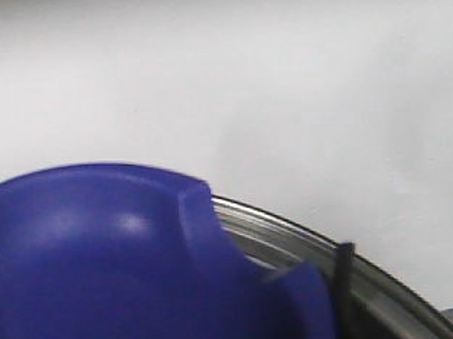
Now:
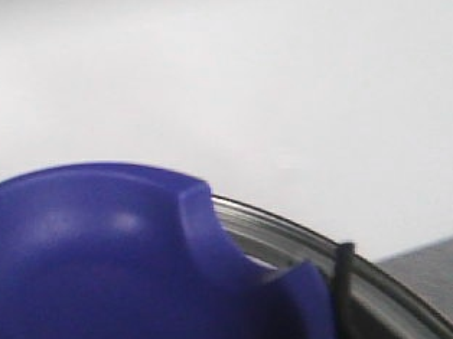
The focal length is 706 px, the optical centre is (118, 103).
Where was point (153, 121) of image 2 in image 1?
[264, 137]
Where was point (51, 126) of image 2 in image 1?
[161, 137]
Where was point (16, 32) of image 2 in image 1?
[133, 44]
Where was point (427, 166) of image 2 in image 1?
out of view
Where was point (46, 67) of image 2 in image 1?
[160, 79]
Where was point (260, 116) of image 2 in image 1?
[375, 136]
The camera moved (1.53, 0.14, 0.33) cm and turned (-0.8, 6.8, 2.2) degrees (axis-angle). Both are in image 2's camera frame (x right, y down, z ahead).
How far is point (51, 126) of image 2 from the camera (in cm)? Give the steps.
In image 1: (161, 137)
Lens distortion: small
Corrected for the turn = (161, 137) rotated by (0.8, -6.8, -2.2) degrees = (78, 127)
Disparity in x = 78 - 51 = 27 px
Pixels from centre = 78 - 118 = -40 px
Depth = (focal length * move right - pixels from centre * move ahead) / disparity = (706 * 1.53 - (-40) * 0.33) / 27 = (1080.18 - (-13.2)) / 27 = 1093.38 / 27 = 40.5 cm
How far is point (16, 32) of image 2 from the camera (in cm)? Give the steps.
In image 1: (133, 44)
Lens distortion: small
Corrected for the turn = (133, 44) rotated by (0.8, -6.8, -2.2) degrees = (46, 35)
Disparity in x = 46 - 16 = 30 px
Pixels from centre = 46 - 118 = -72 px
Depth = (focal length * move right - pixels from centre * move ahead) / disparity = (706 * 1.53 - (-72) * 0.33) / 30 = (1080.18 - (-23.76)) / 30 = 1103.94 / 30 = 36.8 cm
